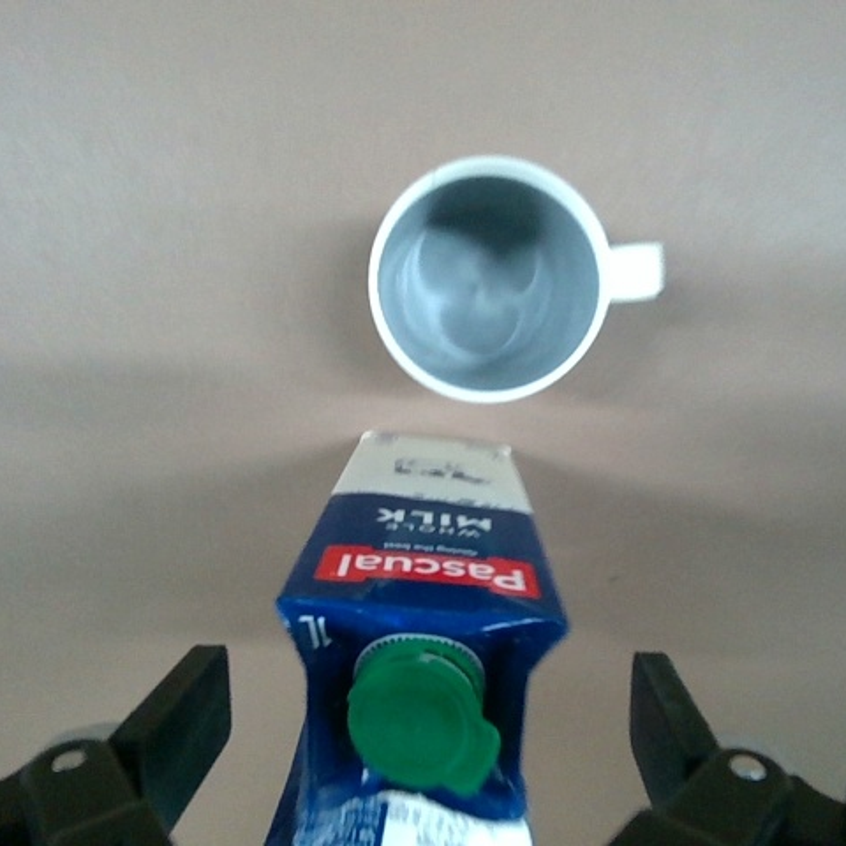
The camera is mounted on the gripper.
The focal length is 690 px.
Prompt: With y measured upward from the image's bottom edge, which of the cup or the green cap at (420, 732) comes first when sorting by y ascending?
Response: The green cap

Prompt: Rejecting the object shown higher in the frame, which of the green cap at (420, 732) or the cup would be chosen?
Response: The green cap

